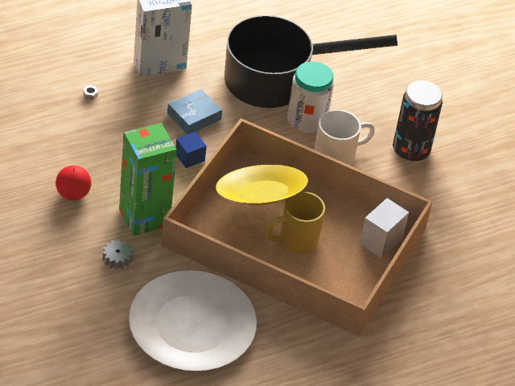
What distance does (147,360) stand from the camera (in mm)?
3028

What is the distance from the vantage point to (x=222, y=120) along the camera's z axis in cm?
344.0

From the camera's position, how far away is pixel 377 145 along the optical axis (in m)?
3.43

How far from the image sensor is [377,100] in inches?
138.53

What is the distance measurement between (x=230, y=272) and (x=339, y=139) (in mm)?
353

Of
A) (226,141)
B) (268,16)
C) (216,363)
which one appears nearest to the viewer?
(216,363)

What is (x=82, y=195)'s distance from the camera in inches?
127.34

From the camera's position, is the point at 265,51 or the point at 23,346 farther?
the point at 265,51

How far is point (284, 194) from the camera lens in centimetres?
320.9

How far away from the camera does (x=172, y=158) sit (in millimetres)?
3102

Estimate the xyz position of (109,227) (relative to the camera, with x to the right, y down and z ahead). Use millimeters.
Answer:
(-270, 63, 3225)

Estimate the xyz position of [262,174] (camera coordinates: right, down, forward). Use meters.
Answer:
(0.010, -0.035, 3.281)

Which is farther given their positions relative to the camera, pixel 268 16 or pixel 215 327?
pixel 268 16

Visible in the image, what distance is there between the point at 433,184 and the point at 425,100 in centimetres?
17.2

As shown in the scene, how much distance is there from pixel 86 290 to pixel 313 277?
41.0 cm

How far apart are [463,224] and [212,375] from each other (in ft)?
1.99

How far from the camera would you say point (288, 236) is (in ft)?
10.49
